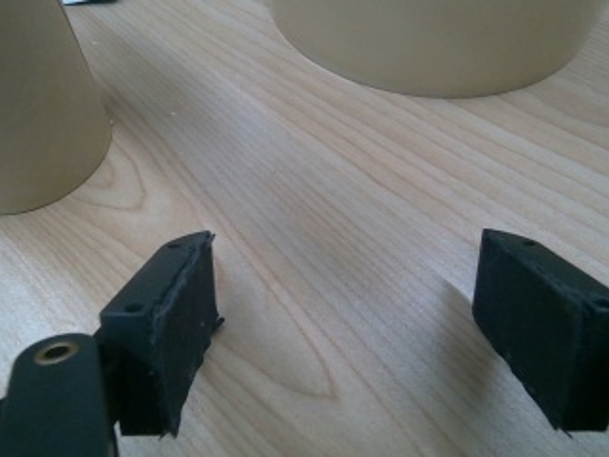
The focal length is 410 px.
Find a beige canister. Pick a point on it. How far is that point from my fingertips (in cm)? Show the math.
Where the fingertips would meet: at (341, 260), depth ≈ 11.2 cm
Beige canister: at (436, 48), depth ≈ 12.9 cm
Forward = object depth − fingertip depth = 12.9 − 11.2 = 1.7 cm
Right of the fingertips ≈ 3.1 cm
Down from the fingertips ≈ -6.5 cm
Distance = √(forward² + right² + down²) = √(1.7² + 3.1² + (-6.5)²) = 7.4 cm
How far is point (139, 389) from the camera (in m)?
0.064
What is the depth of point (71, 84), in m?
0.110
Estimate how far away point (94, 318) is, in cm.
10.5
